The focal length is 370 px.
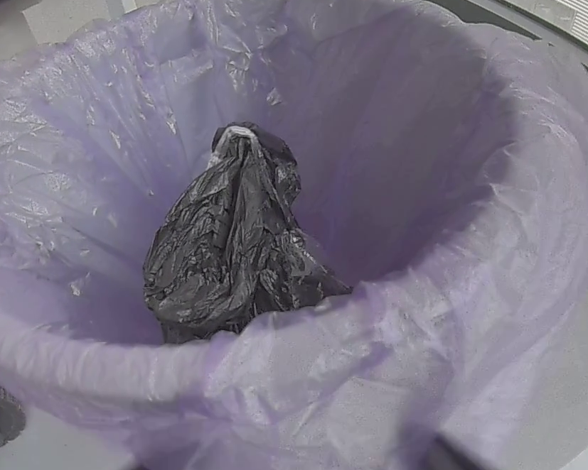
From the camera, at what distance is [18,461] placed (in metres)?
0.242

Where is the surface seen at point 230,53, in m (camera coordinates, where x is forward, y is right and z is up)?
(0.201, -0.038, 0.106)

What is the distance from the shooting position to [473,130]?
0.409ft

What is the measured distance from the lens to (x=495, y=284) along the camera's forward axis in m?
0.069

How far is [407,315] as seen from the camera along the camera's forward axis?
0.062m

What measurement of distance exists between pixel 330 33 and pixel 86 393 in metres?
0.194

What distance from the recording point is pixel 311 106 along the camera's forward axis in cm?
20.1

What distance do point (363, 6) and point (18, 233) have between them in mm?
192

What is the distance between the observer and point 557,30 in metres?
0.542

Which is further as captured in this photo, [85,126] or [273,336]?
[85,126]

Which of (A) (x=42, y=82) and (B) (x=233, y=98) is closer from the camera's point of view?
(A) (x=42, y=82)

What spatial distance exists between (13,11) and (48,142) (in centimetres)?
213.8

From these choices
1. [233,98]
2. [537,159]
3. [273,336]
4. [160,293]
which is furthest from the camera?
[233,98]

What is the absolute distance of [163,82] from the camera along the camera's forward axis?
0.205 m

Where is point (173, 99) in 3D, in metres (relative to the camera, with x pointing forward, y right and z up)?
(0.210, -0.073, 0.082)

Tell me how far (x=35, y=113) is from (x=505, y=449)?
1.216ft

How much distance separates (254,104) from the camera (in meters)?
0.216

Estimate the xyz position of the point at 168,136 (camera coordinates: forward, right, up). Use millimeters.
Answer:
(217, -77, 60)

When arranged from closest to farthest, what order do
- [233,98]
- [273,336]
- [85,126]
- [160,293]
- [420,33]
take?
[273,336] → [160,293] → [420,33] → [85,126] → [233,98]

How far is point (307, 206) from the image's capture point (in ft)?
0.745

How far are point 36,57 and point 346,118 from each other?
0.168 metres

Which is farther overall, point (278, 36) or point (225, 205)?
point (278, 36)

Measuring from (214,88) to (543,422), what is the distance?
1.122 feet
